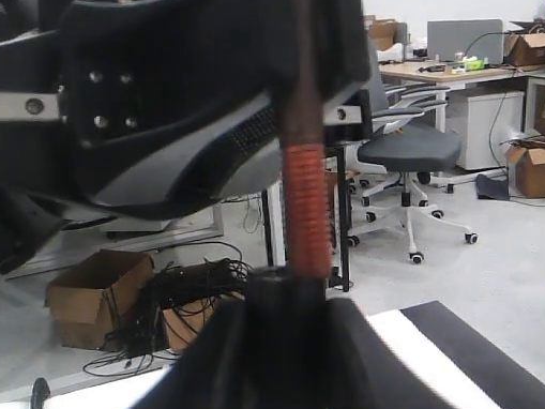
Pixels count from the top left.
Comparing point x=489, y=362 with the sleeve at x=285, y=390, the nearer to the camera is the sleeve at x=285, y=390.
Comparing point x=369, y=362 with point x=97, y=133, the nearer to the camera is point x=369, y=362.
Comparing point x=402, y=150 with point x=188, y=242, the nearer to the camera is point x=402, y=150.
Comparing point x=466, y=103 with point x=236, y=343, the nearer to the camera is point x=236, y=343.
The distance separating point x=369, y=362 and the sleeve at x=285, y=390 is roughly 2.5 cm.
